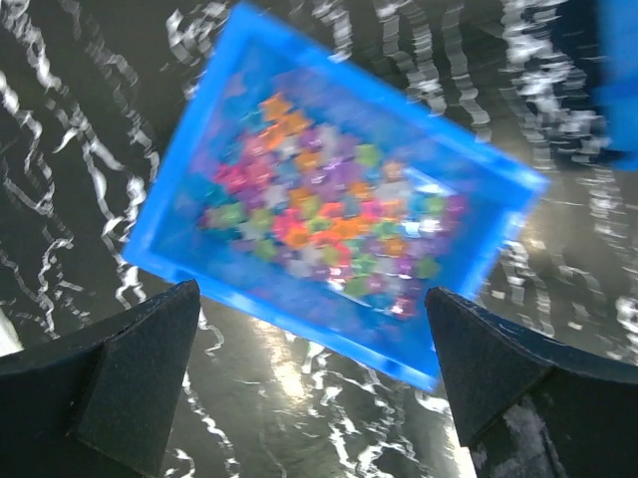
(1) Compute the depth of the surface at (184,436) in camera coordinates. (in cm)
Solution: 35.2 centimetres
(2) How far does the surface at (591,80) lie from the point of view of this shot (cm)?
Solution: 34.0 centimetres
(3) Is the camera closer to the surface at (375,334) than to the surface at (330,422)?
Solution: yep
(4) What depth would a depth sensor at the camera report for the surface at (15,365) (cm)?
Solution: 6.6 centimetres
(5) How far does the surface at (68,440) lie from the point of view of this shot (cm)?
Solution: 7.3 centimetres
